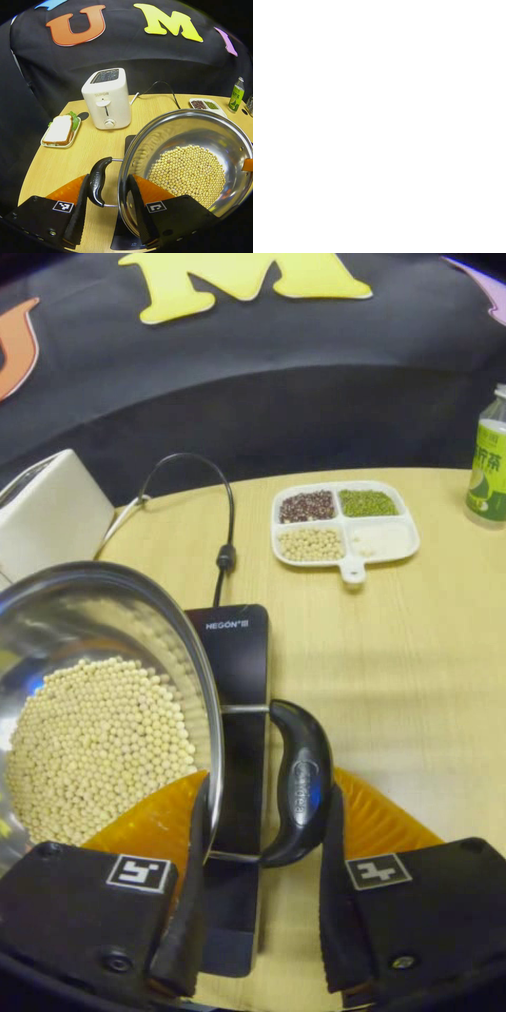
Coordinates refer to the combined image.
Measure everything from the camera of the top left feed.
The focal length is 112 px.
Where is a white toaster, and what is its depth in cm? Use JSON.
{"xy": [107, 98], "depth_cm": 26.1}
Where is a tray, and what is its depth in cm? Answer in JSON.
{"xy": [65, 146], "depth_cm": 31.0}
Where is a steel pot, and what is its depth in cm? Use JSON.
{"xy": [188, 130], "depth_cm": 19.2}
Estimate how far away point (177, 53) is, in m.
0.35
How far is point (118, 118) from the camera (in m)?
0.32
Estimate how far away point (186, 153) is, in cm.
19.5
